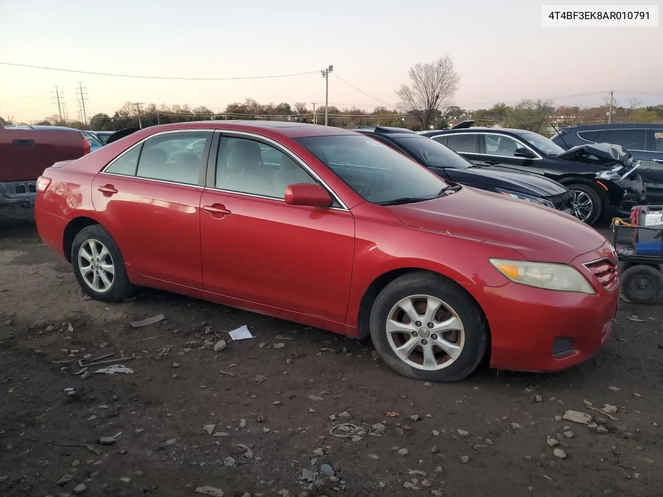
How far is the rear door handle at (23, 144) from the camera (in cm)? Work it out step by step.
Edge pixels: (12, 143), (35, 143)
True size ~ 34.3 cm
Apparent size = 35 - 12 = 23 px
Focal length ~ 540 px
Distance = focal length * true size / apparent size = 540 * 34.3 / 23 = 805.3 cm
